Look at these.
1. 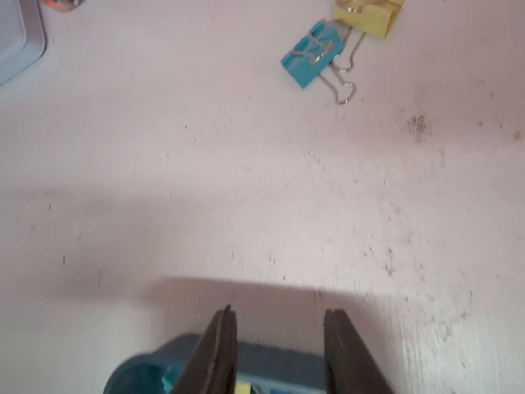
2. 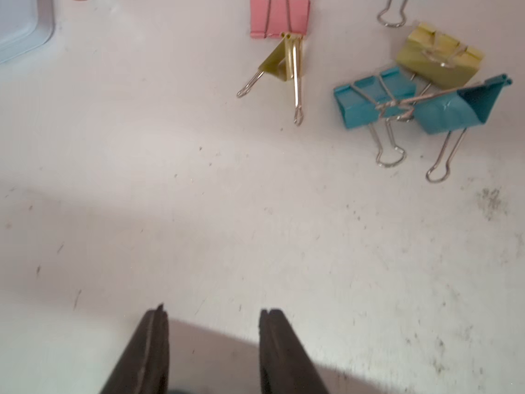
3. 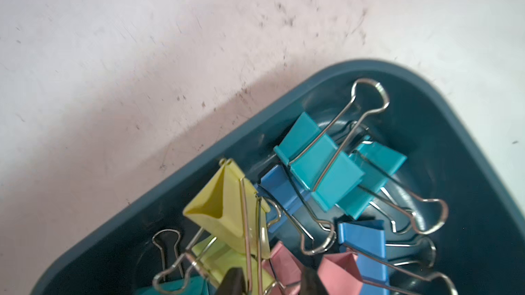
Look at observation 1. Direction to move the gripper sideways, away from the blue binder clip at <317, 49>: left.
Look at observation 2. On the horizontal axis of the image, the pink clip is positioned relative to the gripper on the right.
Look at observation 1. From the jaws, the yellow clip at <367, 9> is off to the right as seen in the photo.
